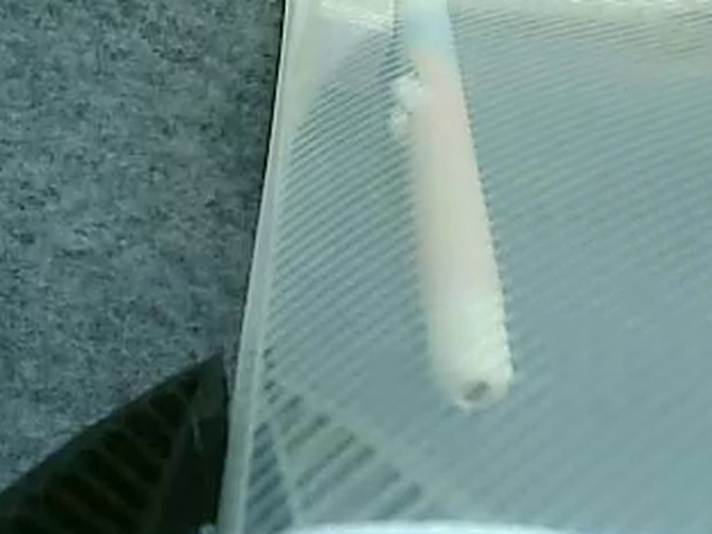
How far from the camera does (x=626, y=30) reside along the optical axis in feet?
0.815

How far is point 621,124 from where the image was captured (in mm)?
235

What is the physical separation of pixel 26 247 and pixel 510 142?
0.114 metres

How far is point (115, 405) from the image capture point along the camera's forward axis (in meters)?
0.245

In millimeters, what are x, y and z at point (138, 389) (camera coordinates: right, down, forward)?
(-53, 30, 246)

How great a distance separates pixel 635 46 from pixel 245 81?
0.302 feet

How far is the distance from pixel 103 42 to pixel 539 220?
107mm

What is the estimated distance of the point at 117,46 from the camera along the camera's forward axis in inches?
9.25

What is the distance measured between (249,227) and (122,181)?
0.107ft

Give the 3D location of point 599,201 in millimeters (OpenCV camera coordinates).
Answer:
(51, -14, 222)

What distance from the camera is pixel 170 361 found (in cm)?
24.6

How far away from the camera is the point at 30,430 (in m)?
0.242

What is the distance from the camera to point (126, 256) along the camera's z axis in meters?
0.241

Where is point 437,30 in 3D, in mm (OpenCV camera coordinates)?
(18, -52, 228)

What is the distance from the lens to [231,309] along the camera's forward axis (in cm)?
24.9

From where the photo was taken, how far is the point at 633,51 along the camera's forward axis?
0.247 m

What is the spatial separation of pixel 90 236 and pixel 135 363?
33 mm

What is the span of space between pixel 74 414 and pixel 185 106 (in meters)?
0.079
